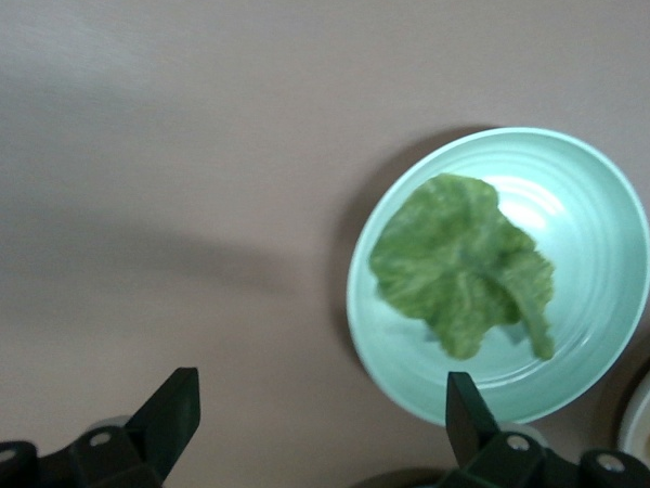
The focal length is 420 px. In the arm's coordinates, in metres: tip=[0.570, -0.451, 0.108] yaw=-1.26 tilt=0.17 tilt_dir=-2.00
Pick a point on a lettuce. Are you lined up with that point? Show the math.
Lettuce: pixel (462, 265)
Going straight down, the gripper lands at: (312, 293)
Gap right in the image ~ 0.090 m
Gap up in the image ~ 0.022 m
Image right, in the arm's axes = (cos(yaw), sin(yaw)) = (cos(-1.26), sin(-1.26)) = (0.306, -0.952)
Image up, in the arm's axes = (-sin(yaw), cos(yaw)) = (0.952, 0.306)
Move = gap right * image right + gap up * image up = 0.090 * (0.306, -0.952) + 0.022 * (0.952, 0.306) = (0.048, -0.079) m
Goal = tip + move = (0.570, -0.451) + (0.048, -0.079) = (0.618, -0.530) m
Length of the move = sqrt(0.048**2 + (-0.079)**2) = 0.092 m
Lined up (within 0.02 m)? 0.092 >= 0.02, so no
